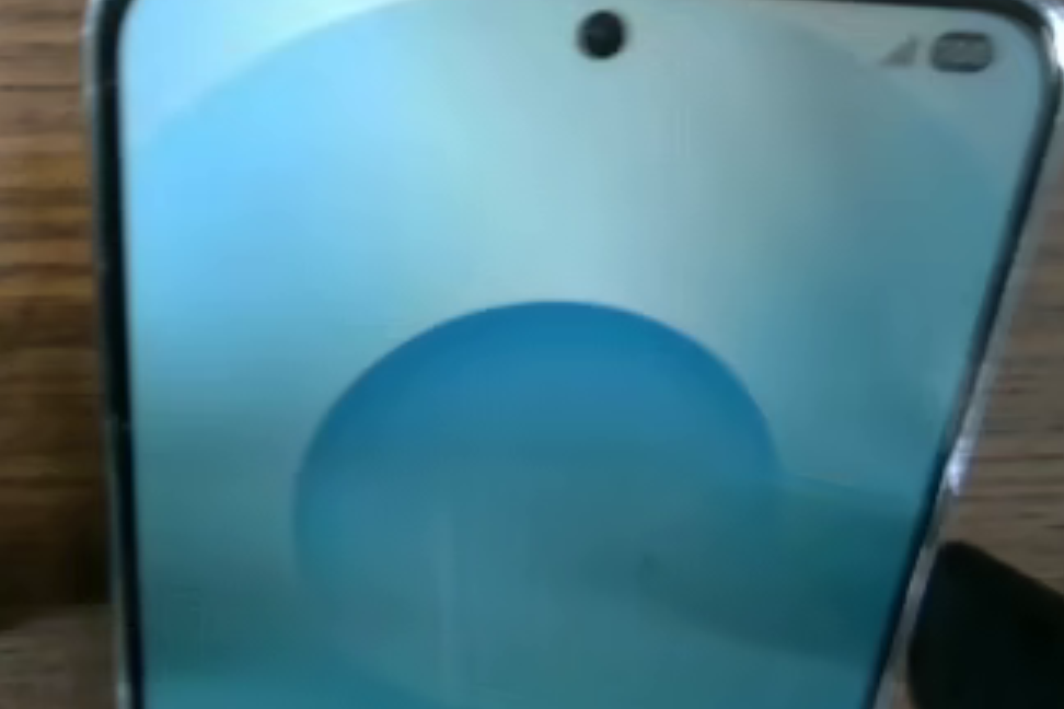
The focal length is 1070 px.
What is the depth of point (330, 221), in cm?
8.1
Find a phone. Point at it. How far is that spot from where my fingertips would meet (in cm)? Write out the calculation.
Where the fingertips would meet: at (424, 603), depth ~ 9.5 cm
Phone: at (569, 208), depth ~ 8.2 cm
Ahead = object depth - fingertip depth = 8.2 - 9.5 = -1.3 cm
Right of the fingertips ~ 1.1 cm
Down from the fingertips ~ -3.5 cm
Total distance = sqrt(ahead**2 + right**2 + down**2) = sqrt((-1.3)**2 + 1.1**2 + (-3.5)**2) = 3.9 cm
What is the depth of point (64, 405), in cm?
9.2
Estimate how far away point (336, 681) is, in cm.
9.6
